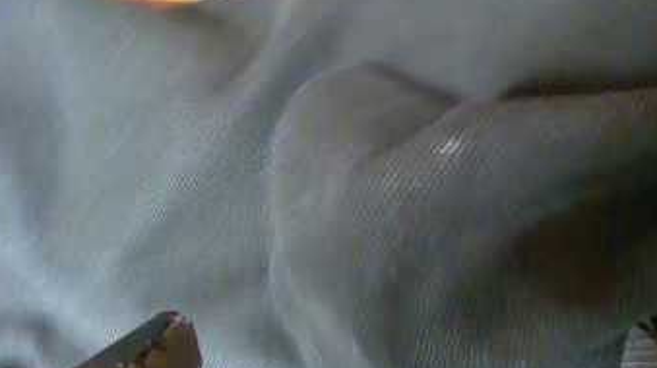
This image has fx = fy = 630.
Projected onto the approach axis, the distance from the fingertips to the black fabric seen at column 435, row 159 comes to 0.020 m.
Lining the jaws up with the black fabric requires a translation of 0.004 m right and 0.022 m up.
